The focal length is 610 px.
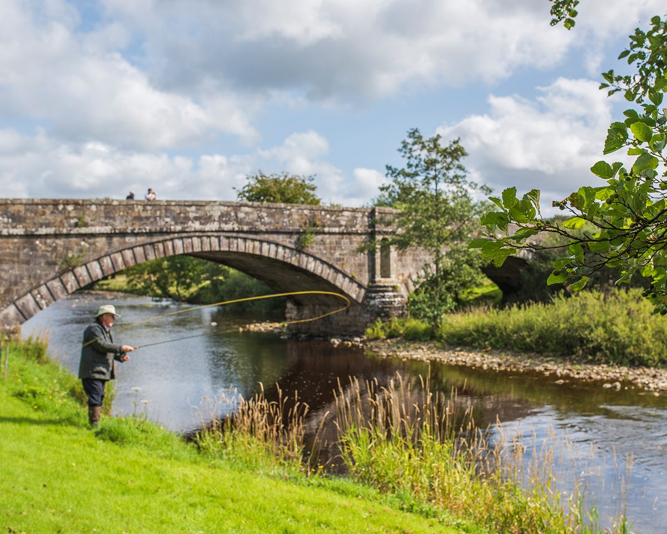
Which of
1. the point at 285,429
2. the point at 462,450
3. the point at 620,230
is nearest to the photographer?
the point at 620,230

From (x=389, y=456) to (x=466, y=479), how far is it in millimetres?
880

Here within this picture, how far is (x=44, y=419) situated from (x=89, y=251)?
7275mm

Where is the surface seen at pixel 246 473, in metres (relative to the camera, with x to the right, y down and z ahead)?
(-0.89, 2.12, 6.26)

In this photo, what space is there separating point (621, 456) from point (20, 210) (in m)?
12.2

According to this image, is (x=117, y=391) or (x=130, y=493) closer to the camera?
(x=130, y=493)

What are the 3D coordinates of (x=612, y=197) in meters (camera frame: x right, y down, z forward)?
(0.84, -0.21, 1.84)

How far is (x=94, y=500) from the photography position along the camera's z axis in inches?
198

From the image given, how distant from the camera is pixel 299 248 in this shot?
1766 centimetres

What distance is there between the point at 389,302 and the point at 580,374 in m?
7.18

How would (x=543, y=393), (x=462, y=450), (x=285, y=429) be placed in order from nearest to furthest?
(x=462, y=450), (x=285, y=429), (x=543, y=393)

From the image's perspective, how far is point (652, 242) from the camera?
1.93 meters

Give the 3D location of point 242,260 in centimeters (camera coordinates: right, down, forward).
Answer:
(-279, -20, 1867)

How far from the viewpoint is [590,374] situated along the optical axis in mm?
13070

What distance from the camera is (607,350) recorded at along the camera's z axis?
45.9 ft

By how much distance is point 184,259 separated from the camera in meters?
36.9

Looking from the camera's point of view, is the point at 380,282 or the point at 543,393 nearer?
the point at 543,393

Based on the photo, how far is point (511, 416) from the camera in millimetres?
10180

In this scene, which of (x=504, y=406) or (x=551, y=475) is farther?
(x=504, y=406)

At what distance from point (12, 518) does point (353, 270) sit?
14974 mm

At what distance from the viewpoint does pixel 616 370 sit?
13125mm

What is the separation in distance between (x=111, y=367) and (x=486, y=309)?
1361 cm

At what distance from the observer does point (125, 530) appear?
14.8ft
